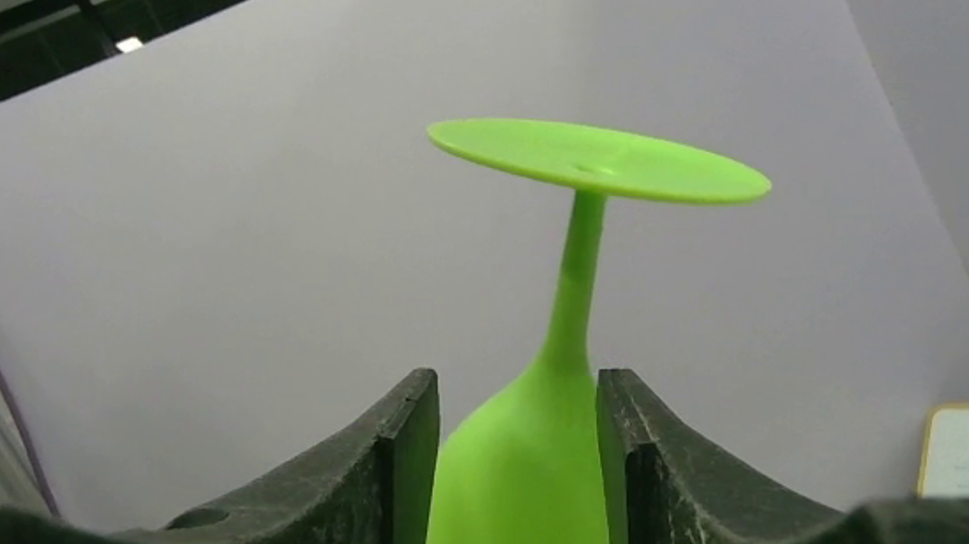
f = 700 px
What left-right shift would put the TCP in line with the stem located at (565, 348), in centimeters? Right by 1.1 cm
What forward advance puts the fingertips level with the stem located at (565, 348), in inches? ~0.6 in
